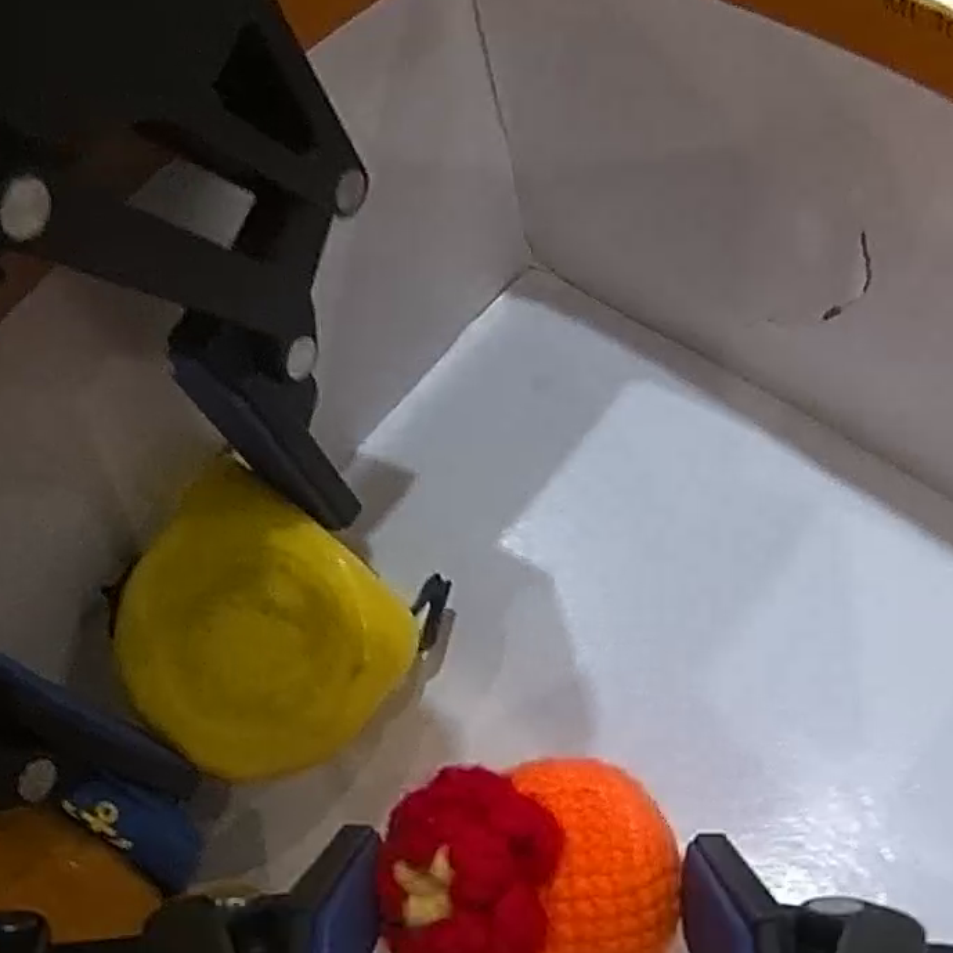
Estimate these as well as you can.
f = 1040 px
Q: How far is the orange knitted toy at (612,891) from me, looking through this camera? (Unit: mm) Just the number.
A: 132
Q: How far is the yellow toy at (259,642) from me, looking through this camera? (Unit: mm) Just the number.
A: 182
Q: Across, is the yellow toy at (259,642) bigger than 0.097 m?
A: No
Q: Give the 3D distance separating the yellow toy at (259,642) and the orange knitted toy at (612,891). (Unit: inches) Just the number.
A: 3
